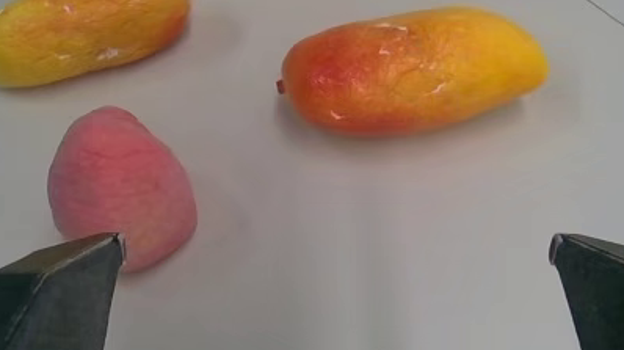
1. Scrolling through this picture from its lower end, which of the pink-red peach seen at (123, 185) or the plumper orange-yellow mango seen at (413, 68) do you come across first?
The pink-red peach.
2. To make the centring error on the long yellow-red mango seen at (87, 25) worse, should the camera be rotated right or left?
Right.
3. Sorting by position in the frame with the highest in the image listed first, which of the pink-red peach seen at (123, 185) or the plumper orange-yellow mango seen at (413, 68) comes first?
The plumper orange-yellow mango.
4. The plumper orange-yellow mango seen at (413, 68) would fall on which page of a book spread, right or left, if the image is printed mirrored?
Left.
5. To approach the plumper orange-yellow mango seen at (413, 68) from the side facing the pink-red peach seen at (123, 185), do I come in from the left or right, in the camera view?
Left.
